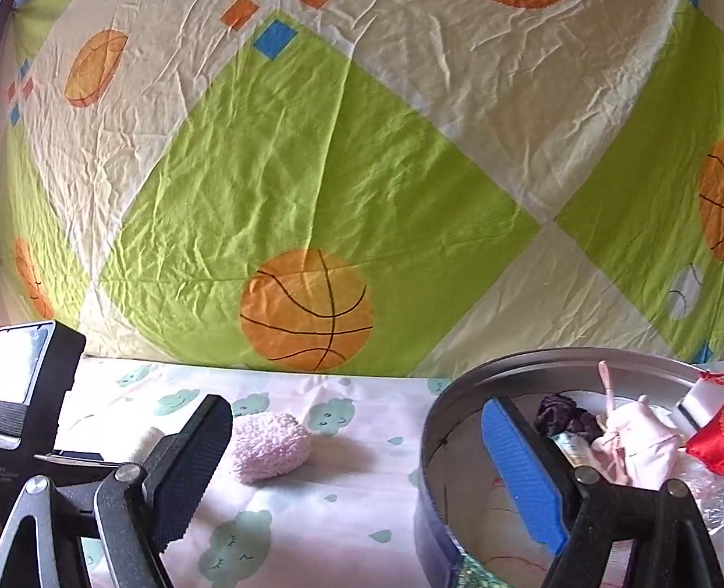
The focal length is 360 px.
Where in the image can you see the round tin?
(433, 459)

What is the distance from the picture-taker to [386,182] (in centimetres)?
31.7

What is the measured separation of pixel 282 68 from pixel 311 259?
0.656 ft

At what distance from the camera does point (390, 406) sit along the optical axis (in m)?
0.347

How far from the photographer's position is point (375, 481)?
242 millimetres

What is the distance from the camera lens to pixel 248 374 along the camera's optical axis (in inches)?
16.51

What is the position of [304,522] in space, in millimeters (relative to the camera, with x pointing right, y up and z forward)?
(-38, -152, 201)

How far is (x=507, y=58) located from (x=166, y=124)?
0.370 m

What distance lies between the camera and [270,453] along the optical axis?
23.8cm

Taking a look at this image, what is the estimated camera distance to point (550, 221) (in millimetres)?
316

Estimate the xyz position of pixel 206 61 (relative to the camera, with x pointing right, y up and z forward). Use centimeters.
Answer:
(-17.0, 25.9, 30.7)

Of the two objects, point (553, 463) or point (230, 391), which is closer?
point (553, 463)

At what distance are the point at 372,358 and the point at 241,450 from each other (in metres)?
0.197

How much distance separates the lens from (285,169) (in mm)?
327

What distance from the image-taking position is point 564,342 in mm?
363

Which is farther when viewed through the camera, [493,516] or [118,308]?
[118,308]

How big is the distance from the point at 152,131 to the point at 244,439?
35.2cm

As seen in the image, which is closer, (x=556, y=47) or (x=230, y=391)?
(x=556, y=47)
